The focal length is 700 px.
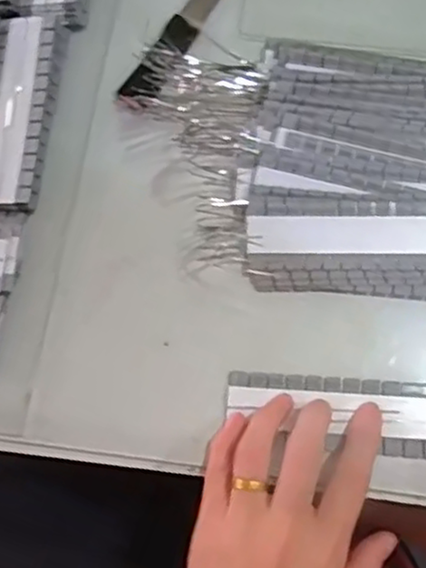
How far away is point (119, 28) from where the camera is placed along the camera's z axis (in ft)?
1.482

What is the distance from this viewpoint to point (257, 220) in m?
0.400

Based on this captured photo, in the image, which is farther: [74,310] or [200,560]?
[74,310]

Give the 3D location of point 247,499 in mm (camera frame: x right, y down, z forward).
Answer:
(17, 103, 346)

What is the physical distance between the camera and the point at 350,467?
1.178 ft

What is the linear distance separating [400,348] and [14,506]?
310 mm

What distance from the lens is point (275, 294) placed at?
15.88 inches

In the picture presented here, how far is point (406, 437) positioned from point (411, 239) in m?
0.107

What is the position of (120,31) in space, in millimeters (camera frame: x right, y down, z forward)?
(-61, -165, 451)

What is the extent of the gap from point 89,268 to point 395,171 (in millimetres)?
189

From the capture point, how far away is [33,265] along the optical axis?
0.419m

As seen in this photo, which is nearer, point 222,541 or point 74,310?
point 222,541

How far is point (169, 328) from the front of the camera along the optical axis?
40.5cm

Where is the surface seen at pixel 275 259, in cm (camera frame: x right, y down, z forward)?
(3.6, -1.5, 40.0)

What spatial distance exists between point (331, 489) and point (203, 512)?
0.211 feet

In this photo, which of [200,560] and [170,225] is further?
[170,225]

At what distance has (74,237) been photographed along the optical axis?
1.387ft

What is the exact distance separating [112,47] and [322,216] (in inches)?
7.11

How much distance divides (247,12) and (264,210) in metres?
0.145

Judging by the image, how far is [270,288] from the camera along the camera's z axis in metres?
0.403

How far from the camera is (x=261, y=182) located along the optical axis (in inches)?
15.97
